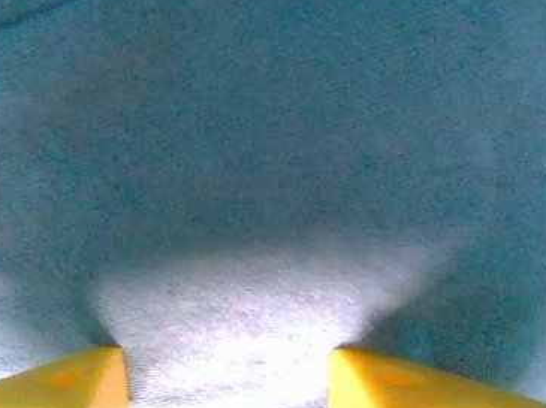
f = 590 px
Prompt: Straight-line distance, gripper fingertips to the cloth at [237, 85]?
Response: 5.2 cm.

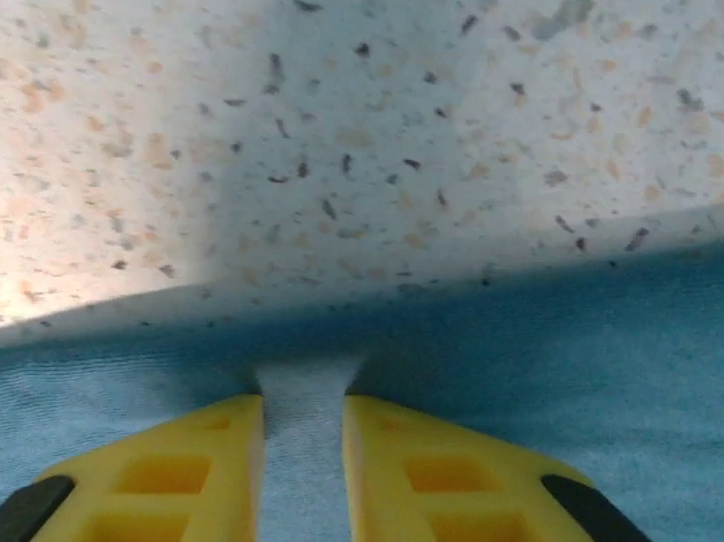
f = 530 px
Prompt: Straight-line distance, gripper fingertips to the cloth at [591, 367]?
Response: 4.9 cm.

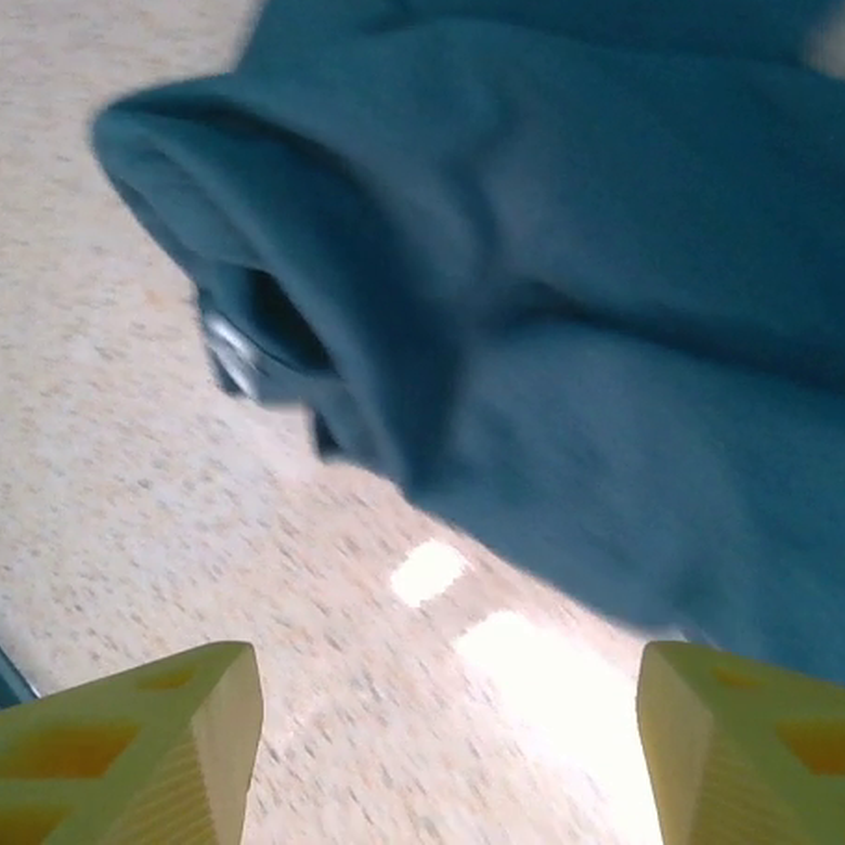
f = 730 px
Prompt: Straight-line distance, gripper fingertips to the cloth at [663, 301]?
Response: 10.2 cm.

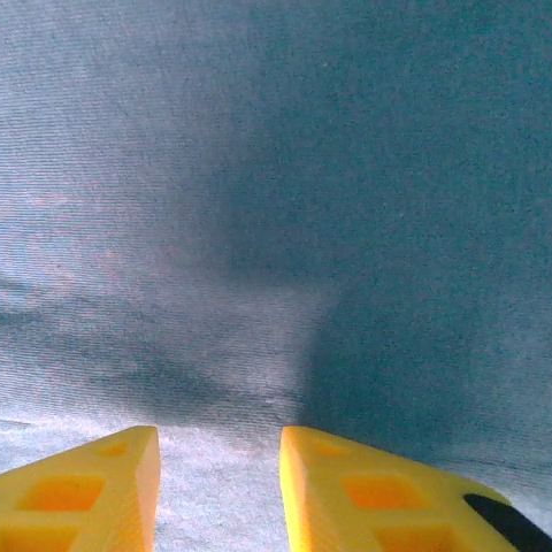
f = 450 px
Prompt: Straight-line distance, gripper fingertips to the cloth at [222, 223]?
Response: 4.6 cm.

